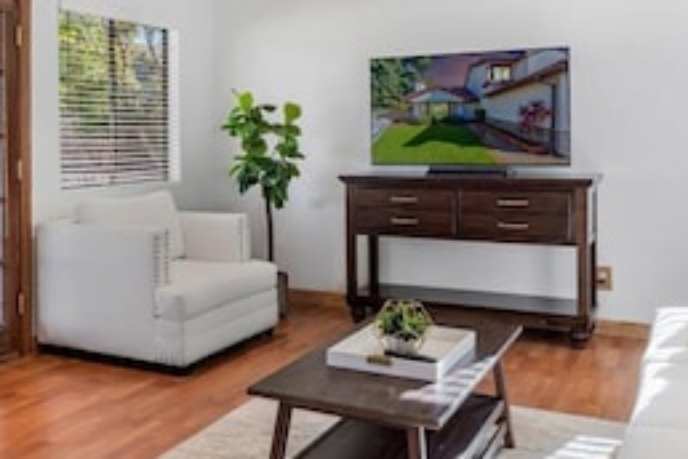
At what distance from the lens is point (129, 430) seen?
331 centimetres

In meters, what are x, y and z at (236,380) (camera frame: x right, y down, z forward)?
(-0.55, 0.73, 4.02)

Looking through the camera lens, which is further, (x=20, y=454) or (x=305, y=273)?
(x=305, y=273)

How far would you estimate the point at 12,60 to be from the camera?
4093 mm

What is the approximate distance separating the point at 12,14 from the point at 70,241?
4.16ft

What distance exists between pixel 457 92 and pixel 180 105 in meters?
1.98

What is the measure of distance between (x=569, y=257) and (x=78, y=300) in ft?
9.64

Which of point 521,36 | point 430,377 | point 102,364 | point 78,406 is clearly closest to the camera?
point 430,377

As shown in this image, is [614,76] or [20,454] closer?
[20,454]

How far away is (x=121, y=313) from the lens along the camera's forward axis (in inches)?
162

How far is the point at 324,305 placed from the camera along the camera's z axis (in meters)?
5.77

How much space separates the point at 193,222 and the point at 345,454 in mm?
2643

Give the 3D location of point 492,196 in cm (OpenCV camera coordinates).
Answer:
(84, -21, 475)

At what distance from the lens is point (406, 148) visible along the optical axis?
526cm

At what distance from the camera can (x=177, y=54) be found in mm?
5561

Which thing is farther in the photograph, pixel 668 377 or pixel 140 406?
pixel 140 406

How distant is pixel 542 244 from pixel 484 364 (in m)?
2.04

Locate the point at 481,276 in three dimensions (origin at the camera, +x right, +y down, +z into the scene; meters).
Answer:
(0.86, 0.28, 5.32)

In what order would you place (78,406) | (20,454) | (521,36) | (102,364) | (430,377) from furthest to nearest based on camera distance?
(521,36), (102,364), (78,406), (20,454), (430,377)

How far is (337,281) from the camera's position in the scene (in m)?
5.78

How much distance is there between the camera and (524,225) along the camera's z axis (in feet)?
15.4

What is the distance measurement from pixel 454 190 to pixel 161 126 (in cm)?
212

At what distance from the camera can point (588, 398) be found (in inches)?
151
